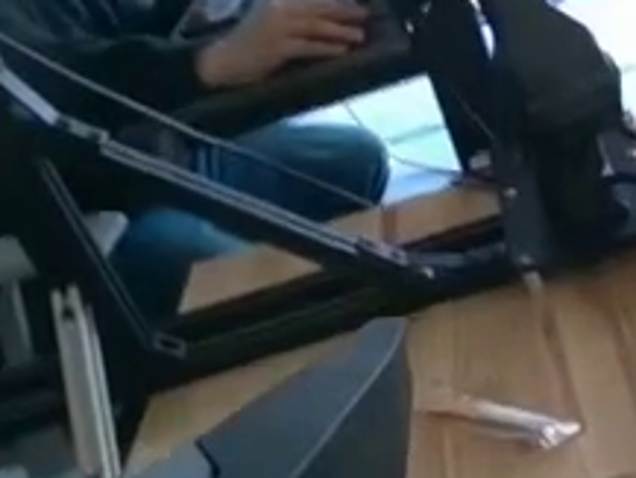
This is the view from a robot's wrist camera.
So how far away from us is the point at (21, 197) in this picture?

0.694 m

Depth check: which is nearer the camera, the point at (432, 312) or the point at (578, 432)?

The point at (578, 432)

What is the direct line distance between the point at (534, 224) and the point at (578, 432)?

0.200 m

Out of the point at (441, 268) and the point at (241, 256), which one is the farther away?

The point at (241, 256)

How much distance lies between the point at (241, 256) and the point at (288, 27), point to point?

0.307 m

